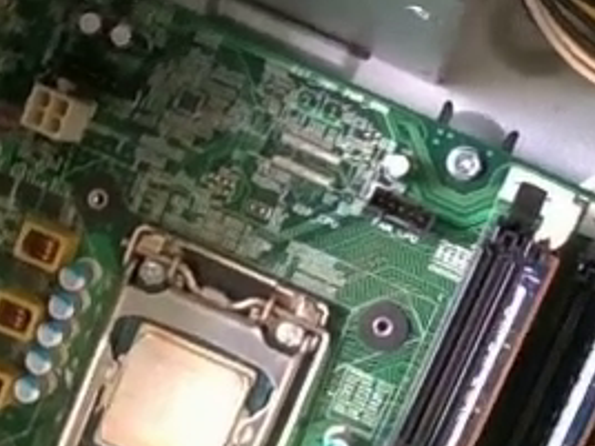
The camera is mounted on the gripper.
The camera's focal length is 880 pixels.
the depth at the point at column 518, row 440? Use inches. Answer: 7.6 in
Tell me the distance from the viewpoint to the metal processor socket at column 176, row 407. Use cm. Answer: 21.2 cm
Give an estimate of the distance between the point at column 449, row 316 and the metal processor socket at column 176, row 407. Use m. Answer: 0.069 m
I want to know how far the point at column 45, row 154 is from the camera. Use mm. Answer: 219 mm
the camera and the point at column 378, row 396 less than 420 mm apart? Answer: yes
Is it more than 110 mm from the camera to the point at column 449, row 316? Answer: yes
